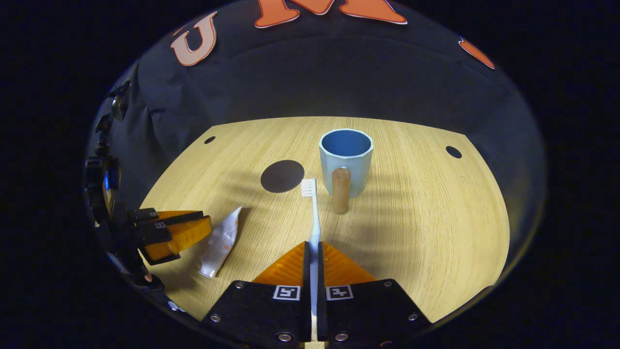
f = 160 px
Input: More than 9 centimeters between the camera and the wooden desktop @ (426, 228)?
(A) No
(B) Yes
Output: (B) Yes
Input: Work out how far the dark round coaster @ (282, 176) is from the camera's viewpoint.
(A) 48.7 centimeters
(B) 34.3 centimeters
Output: (B) 34.3 centimeters
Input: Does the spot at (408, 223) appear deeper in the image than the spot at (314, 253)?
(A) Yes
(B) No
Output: (A) Yes
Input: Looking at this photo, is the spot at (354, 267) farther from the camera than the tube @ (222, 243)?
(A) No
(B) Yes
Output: (A) No
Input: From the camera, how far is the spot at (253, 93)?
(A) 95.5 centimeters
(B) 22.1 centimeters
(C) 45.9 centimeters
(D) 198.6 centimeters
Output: (C) 45.9 centimeters
